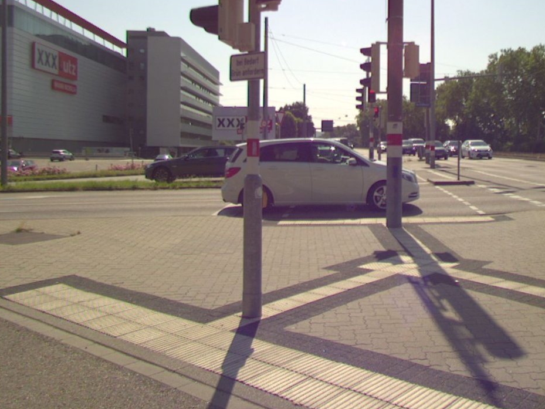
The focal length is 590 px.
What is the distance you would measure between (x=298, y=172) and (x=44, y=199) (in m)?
7.56

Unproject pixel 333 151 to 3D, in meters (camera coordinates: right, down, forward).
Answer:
(1.29, -1.07, 12.19)

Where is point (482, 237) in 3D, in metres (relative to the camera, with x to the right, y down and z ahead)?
(3.18, 0.50, 8.64)

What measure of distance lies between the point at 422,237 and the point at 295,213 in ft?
12.8

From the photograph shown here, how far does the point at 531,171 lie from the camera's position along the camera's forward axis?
81.1ft

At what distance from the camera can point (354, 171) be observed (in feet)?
39.9

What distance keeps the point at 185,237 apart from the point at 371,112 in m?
11.1

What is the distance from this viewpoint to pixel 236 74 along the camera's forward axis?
5086mm

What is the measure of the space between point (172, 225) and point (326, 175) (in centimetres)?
342

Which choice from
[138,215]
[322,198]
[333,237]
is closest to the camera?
[333,237]

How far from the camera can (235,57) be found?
507 cm

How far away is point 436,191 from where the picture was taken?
15875 mm

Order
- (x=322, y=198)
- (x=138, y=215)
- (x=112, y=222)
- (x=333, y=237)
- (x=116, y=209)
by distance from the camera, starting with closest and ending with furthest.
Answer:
(x=333, y=237)
(x=112, y=222)
(x=138, y=215)
(x=322, y=198)
(x=116, y=209)

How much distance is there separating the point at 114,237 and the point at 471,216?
6.52 m

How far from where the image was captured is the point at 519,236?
8409 millimetres

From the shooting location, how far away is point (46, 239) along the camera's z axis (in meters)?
8.99

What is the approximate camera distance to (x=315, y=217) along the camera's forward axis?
455 inches

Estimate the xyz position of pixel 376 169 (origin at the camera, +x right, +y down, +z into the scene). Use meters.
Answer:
(2.20, -0.71, 12.23)

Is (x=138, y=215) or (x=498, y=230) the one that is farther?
(x=138, y=215)

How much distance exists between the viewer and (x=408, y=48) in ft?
32.2

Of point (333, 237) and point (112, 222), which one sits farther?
point (112, 222)

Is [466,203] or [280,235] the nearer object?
[280,235]

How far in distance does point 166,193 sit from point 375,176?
720cm
